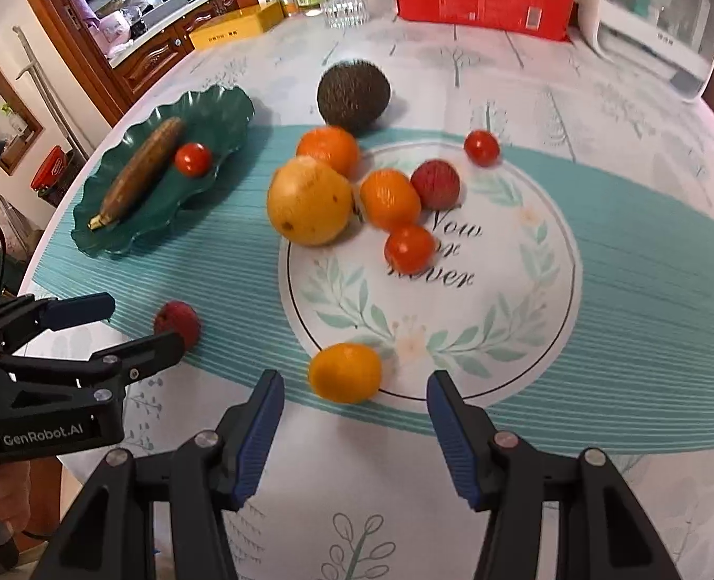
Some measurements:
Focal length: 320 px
The point at (389,69) appears at a camera distance of 304 millimeters.
Of the point at (167,271) and the point at (431,538), the one with the larger depth is the point at (167,271).
Looking through the camera, the point at (571,175) is about 210 millimeters away.
